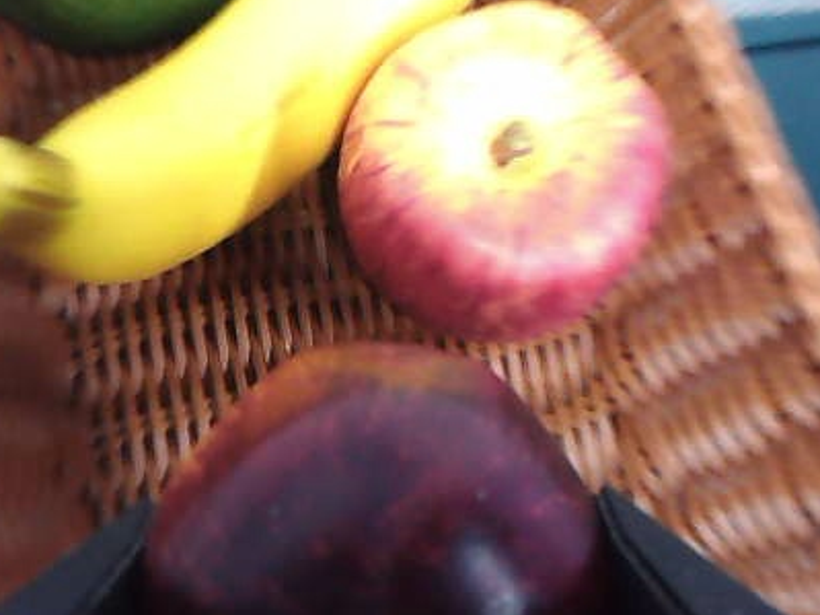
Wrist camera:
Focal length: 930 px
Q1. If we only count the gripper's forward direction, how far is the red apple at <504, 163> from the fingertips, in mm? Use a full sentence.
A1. Along where the gripper points, the separation between its tips and the red apple at <504, 163> is 79mm.

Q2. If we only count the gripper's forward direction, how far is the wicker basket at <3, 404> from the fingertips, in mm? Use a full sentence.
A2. Along where the gripper points, the separation between its tips and the wicker basket at <3, 404> is 65mm.

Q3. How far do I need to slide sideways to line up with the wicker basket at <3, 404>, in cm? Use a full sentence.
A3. Seen from the wrist camera, the wicker basket at <3, 404> is offset from the fingertips by 7.8cm left.

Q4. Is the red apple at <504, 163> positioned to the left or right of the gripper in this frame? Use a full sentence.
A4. To line up with the red apple at <504, 163>, the gripper must shift right.

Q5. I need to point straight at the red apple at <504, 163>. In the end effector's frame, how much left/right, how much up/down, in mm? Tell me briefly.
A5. Go 24mm right and 31mm up.

